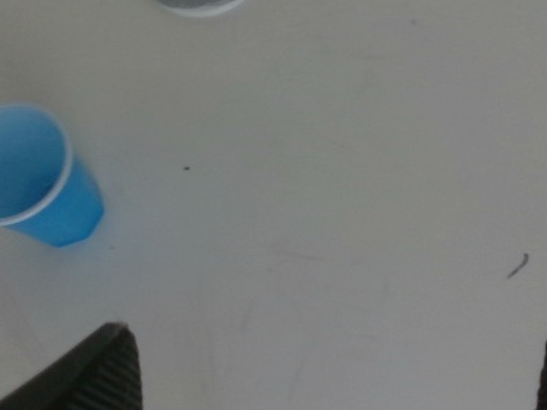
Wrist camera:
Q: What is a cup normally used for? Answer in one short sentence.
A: It is used to hold drinks.
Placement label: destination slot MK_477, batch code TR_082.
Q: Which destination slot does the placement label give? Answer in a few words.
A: Slot MK_477
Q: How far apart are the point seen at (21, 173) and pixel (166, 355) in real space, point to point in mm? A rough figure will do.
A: 139 millimetres.
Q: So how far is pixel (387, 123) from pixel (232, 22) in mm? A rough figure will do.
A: 135 millimetres.
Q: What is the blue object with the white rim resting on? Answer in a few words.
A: A pale, flat surface
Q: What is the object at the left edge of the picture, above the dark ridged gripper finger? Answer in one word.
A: Cup
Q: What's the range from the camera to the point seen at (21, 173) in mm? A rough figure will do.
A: 403 millimetres.
